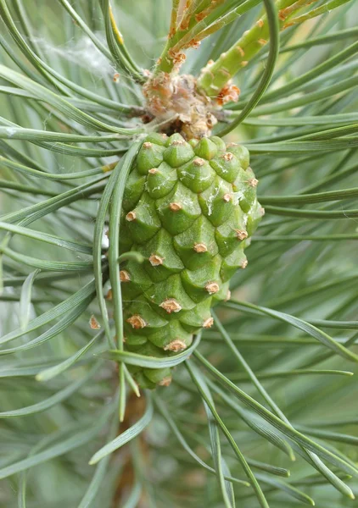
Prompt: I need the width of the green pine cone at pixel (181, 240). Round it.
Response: 2 centimetres

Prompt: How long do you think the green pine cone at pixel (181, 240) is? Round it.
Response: 4 centimetres

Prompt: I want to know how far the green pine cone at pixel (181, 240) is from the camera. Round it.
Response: 12 centimetres

